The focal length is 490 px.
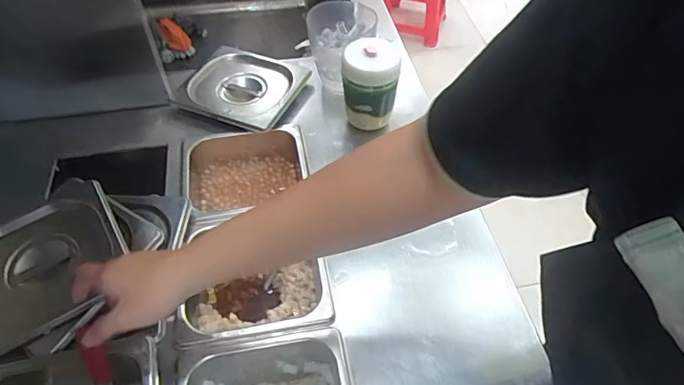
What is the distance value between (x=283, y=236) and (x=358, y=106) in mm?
339

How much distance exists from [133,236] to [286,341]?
21.4cm

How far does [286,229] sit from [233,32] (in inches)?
47.38

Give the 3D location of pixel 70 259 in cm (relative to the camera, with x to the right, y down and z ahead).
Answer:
(-30.3, 7.5, 54.3)

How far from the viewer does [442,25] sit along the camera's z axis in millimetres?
2236

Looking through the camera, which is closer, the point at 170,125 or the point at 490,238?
the point at 490,238

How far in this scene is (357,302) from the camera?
0.54 metres

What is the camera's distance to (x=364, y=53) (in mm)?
639

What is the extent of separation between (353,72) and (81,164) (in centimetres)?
40.7

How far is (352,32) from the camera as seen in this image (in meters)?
0.75

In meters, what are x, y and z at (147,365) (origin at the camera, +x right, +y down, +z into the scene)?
(-0.192, 0.171, 0.481)

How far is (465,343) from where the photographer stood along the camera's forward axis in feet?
1.69

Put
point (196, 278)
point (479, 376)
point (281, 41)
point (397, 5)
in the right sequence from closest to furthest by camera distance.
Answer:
point (196, 278) → point (479, 376) → point (281, 41) → point (397, 5)

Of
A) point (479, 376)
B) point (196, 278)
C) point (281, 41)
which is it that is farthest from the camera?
point (281, 41)

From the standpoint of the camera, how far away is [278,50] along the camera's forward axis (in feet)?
5.02

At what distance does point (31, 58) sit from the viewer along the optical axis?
0.73 meters

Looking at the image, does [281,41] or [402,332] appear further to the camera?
[281,41]

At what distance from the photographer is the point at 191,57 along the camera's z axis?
1335mm

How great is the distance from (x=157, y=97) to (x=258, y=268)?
44.7 centimetres

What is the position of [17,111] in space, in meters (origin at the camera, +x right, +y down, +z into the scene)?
(-0.466, -0.117, 0.700)

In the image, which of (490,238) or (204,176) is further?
(204,176)

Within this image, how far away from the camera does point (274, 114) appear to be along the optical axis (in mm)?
724

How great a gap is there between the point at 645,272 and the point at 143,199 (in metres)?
0.54
